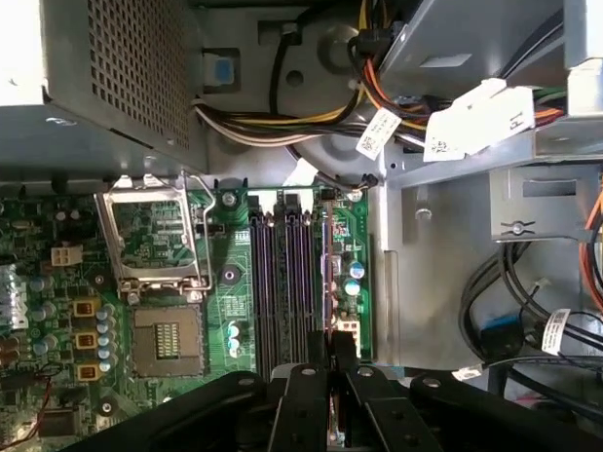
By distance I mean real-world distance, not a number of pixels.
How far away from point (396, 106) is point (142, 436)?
0.170 m

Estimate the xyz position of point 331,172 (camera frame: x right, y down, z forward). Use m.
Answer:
(0.018, -0.032, 0.230)

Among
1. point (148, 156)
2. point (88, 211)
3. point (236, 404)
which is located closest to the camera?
point (236, 404)

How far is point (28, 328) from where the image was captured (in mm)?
218

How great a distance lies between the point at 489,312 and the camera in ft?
0.790

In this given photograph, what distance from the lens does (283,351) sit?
217 millimetres

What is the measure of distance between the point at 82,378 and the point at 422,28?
9.56 inches

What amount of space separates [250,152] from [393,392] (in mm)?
162

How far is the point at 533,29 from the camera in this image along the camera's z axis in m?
0.132

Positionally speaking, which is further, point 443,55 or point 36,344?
point 36,344

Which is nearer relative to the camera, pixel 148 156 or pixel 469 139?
pixel 469 139

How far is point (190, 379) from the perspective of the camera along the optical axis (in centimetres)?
22.2

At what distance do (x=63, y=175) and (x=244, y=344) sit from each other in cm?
13.4

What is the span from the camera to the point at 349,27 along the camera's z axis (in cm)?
22.7

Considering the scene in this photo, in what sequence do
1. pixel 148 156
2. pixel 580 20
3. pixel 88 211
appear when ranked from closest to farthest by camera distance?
pixel 580 20 < pixel 148 156 < pixel 88 211

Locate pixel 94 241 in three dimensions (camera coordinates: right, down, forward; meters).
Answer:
(-0.118, 0.009, 0.217)

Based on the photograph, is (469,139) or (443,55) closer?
(469,139)

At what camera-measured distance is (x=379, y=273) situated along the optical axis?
0.233m

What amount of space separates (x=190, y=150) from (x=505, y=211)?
153 millimetres

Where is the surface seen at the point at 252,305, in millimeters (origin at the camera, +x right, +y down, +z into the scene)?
(-27, 45, 216)

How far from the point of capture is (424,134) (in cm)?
20.4

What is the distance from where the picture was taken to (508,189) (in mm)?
180

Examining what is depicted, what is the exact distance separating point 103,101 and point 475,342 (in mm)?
234
